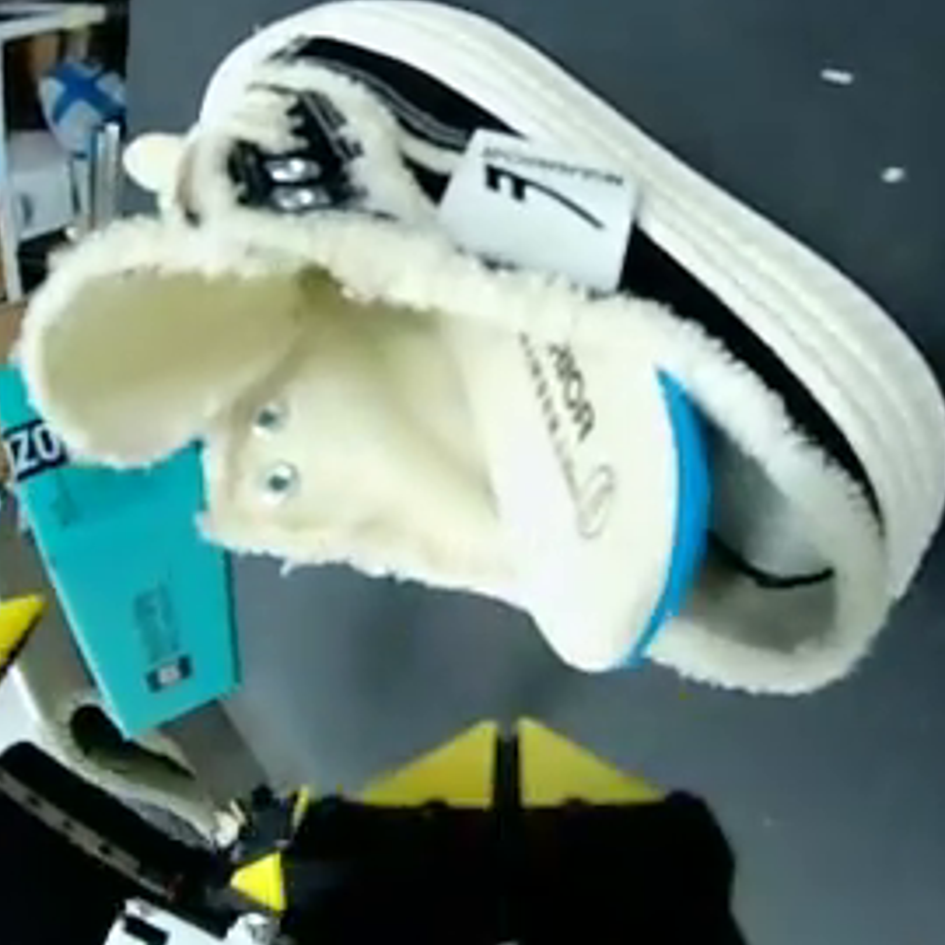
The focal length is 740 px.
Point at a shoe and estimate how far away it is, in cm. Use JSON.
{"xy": [694, 463], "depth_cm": 11.2}
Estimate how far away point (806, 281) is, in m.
0.132
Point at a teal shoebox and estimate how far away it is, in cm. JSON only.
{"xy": [141, 582], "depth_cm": 52.6}
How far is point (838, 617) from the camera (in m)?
0.119
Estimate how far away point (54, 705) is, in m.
1.512
